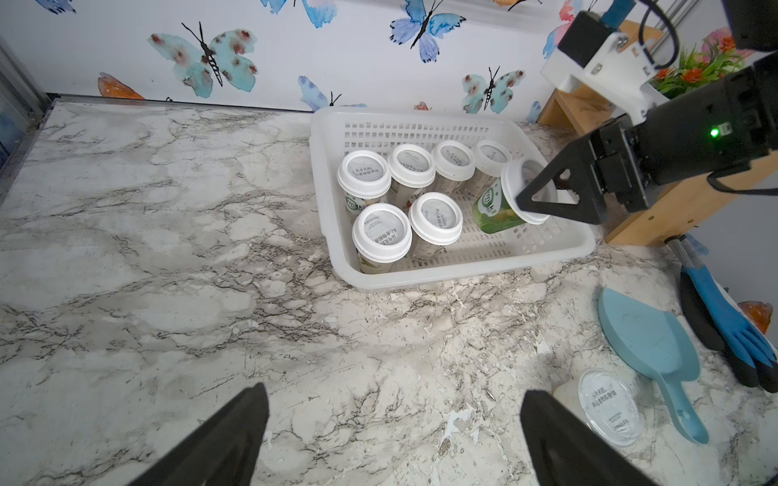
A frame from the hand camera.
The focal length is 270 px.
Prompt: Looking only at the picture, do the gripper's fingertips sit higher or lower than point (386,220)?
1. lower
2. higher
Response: 1

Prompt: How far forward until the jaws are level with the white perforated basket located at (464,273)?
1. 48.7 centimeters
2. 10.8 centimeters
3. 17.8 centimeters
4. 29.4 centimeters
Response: 3

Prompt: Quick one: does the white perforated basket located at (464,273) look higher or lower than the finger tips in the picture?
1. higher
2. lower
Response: 1

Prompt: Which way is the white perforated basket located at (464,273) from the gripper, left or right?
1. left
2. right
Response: 2

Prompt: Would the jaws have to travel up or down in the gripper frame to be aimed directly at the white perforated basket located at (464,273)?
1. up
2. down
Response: 2

